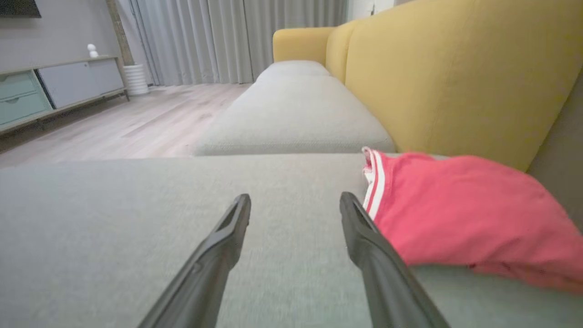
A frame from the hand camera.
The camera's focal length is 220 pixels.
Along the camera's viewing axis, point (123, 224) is 0.252m out.
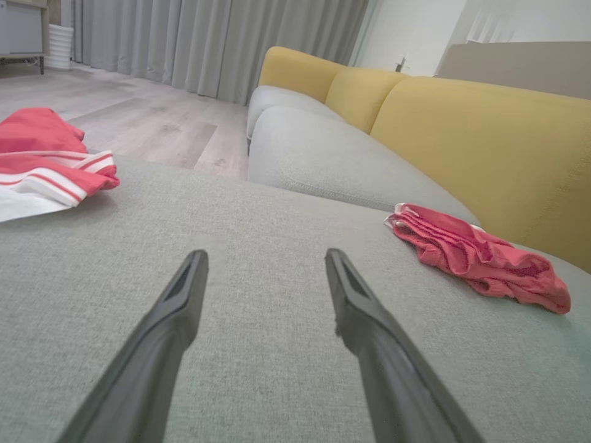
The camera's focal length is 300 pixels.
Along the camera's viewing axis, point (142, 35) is 3.103m out.
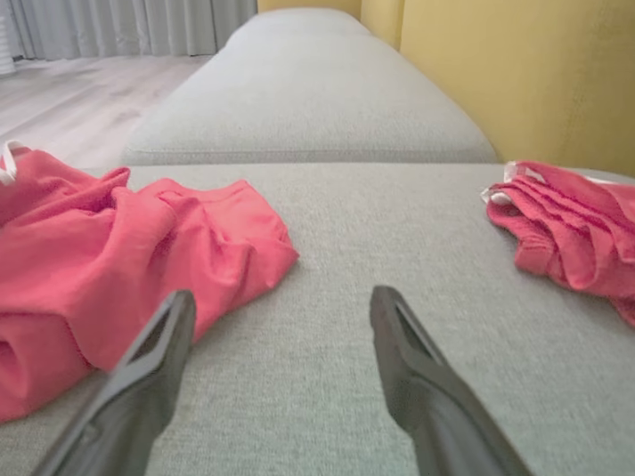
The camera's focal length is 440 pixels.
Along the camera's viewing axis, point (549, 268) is 0.260m out.
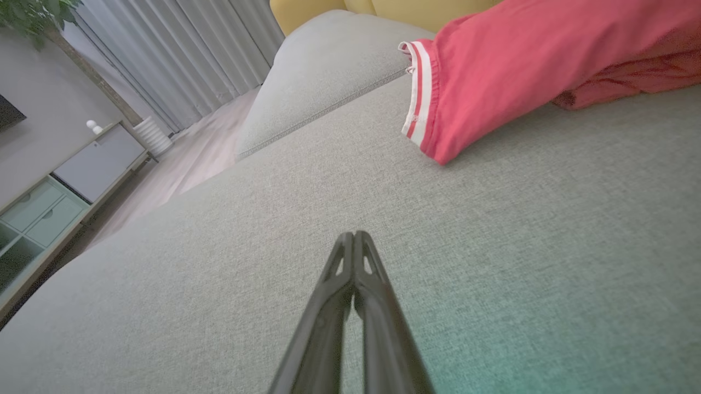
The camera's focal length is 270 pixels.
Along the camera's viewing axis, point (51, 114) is 2.176m out.
